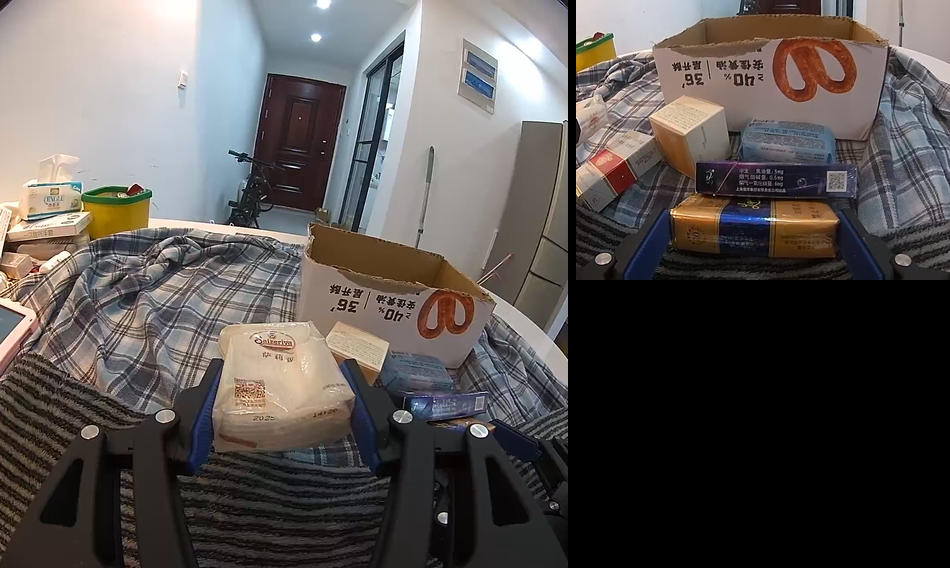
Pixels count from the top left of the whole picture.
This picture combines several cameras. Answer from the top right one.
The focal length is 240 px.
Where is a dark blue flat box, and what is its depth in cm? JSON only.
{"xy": [777, 180], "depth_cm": 13.3}
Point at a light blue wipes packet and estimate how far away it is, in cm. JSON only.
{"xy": [789, 141], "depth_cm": 18.4}
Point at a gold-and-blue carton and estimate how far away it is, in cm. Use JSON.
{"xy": [756, 228], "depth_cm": 10.4}
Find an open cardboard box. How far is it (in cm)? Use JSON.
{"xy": [771, 81], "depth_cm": 19.6}
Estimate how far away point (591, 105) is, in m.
0.134
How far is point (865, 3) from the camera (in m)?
1.190
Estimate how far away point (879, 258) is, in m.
0.067
